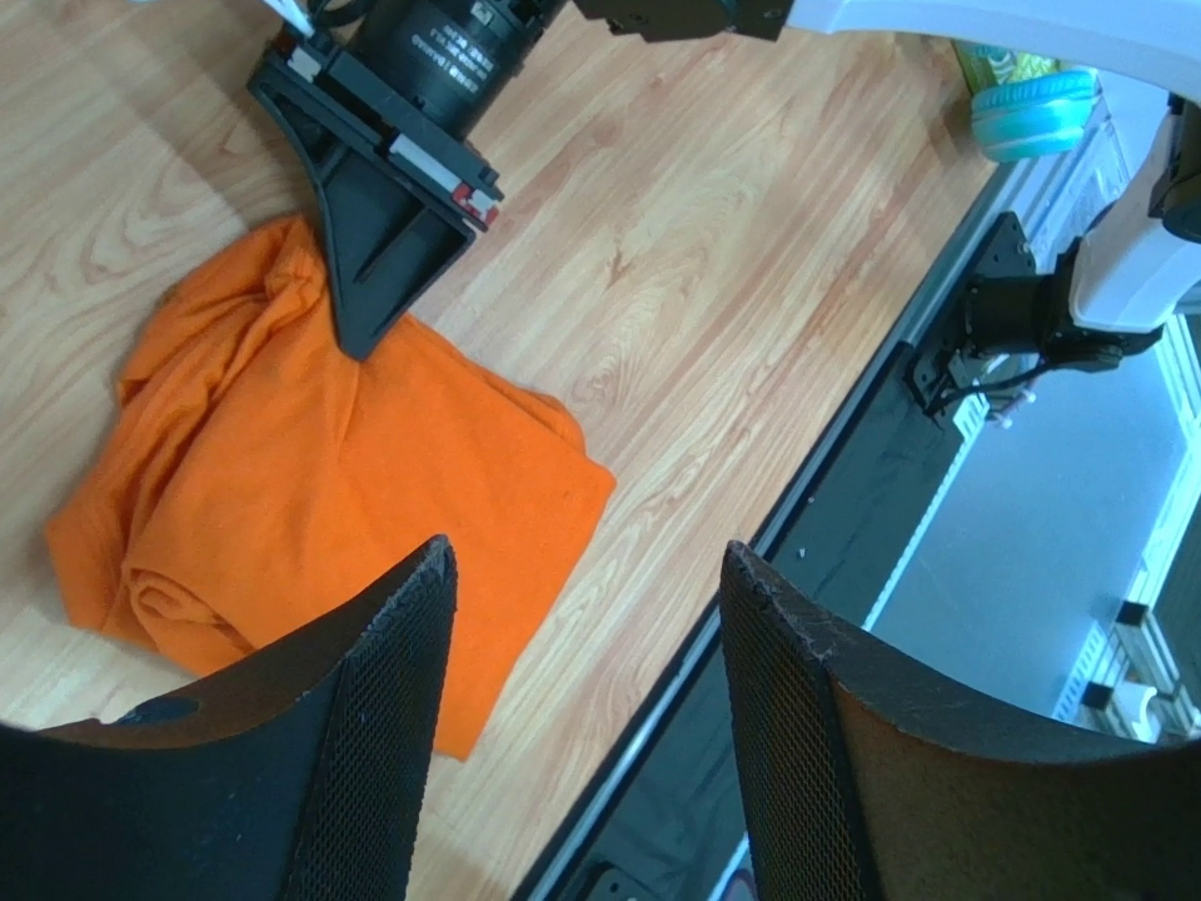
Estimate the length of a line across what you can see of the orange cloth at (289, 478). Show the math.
True size ~ 23.3 cm
Edge pixels: (120, 383), (541, 622)
Size in pixels = sqrt((541 - 120)**2 + (622 - 383)**2) = 484 px
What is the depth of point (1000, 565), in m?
0.741
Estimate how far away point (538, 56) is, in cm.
42.4
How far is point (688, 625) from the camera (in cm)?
52.4
